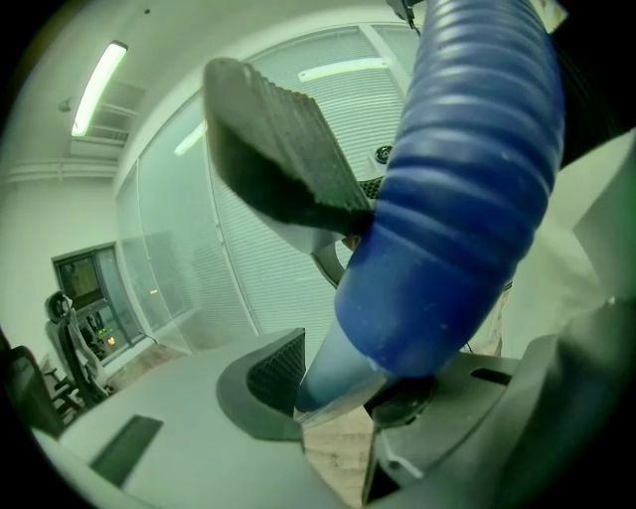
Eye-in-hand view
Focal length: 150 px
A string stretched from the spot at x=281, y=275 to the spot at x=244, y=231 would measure 33.6 centimeters.
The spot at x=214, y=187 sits 76.7 centimeters from the camera.
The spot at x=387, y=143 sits 59.0 centimeters from the camera.
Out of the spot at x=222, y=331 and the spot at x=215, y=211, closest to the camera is the spot at x=215, y=211.
